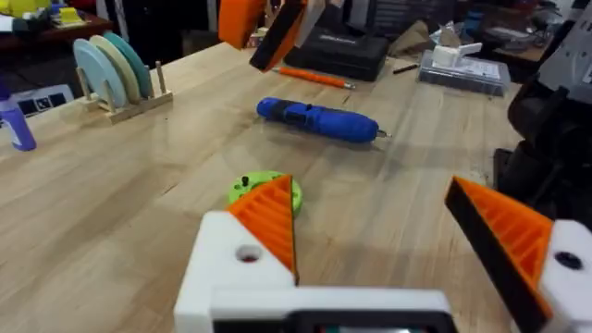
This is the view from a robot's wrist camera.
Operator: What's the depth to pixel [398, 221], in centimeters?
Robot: 41.2 cm
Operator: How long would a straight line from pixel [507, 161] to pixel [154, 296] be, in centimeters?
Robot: 52.3 cm
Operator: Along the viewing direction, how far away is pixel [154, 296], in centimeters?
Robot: 31.0 cm
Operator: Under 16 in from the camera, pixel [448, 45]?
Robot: no
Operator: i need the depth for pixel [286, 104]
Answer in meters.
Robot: 0.570 m
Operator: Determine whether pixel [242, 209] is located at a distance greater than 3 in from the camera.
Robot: yes
